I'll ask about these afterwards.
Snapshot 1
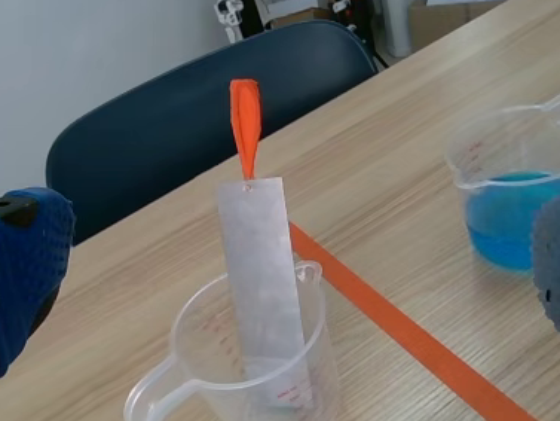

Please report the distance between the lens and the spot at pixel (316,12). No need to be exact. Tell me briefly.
Somewhere near 2256 mm.

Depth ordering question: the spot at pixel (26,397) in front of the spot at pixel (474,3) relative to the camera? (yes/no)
Yes

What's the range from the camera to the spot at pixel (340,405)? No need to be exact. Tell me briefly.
Roughly 368 mm from the viewpoint.

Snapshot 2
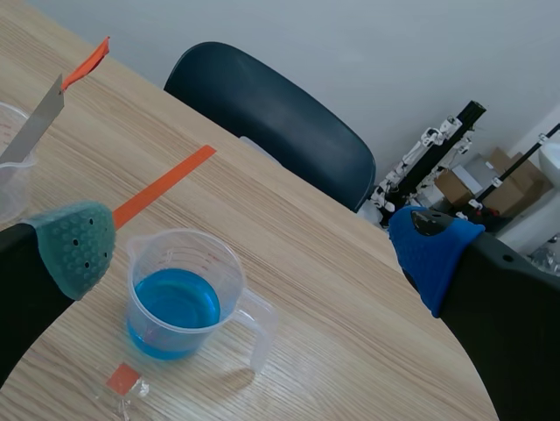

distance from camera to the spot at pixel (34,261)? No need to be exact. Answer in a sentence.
The spot at pixel (34,261) sits about 78 mm away.

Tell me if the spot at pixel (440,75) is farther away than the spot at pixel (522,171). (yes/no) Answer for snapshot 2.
No

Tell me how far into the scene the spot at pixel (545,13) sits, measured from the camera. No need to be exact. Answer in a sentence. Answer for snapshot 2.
The camera is 1367 mm from the spot at pixel (545,13).

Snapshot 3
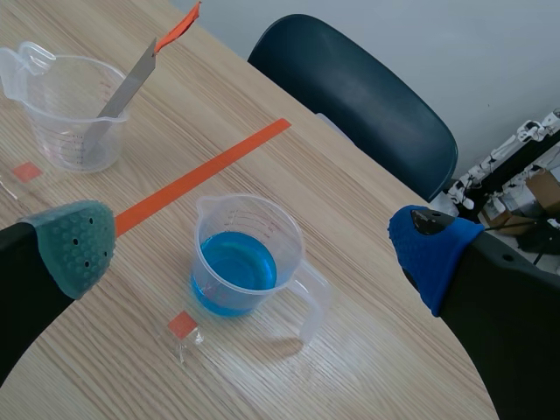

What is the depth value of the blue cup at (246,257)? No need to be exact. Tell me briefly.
Maybe 341 mm.

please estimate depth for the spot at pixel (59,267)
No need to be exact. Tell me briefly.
Estimated at 86 mm.

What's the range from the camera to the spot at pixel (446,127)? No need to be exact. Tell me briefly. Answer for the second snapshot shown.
Approximately 1564 mm.

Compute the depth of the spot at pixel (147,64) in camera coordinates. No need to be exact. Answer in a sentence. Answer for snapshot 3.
It's 293 mm away.

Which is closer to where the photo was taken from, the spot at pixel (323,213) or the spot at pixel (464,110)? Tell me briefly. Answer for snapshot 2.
Going with the spot at pixel (323,213).

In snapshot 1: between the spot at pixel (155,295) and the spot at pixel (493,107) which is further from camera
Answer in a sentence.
The farther one is the spot at pixel (493,107).

